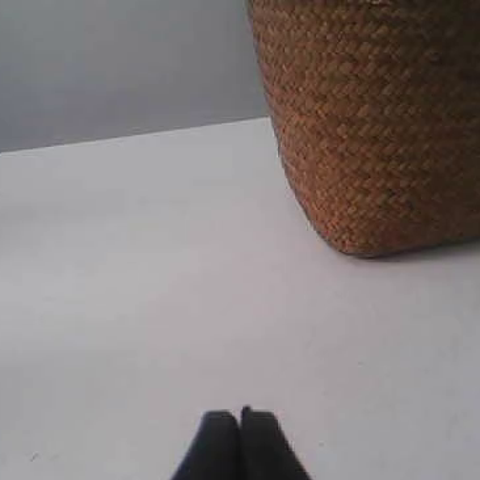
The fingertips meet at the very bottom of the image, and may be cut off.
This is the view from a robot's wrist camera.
How far does the TCP still need to travel forward to reach the level of the straw basket seen at (420, 110)?
1) 0.290 m 2) 0.195 m
1)
How should I move, left or right, to get my gripper in line with the straw basket seen at (420, 110)?
1) right 2) left
1)
How much do I need to move up or down, in my own frame, to center the gripper on the straw basket seen at (420, 110)?
1) 0.035 m up 2) 0.035 m down
1)
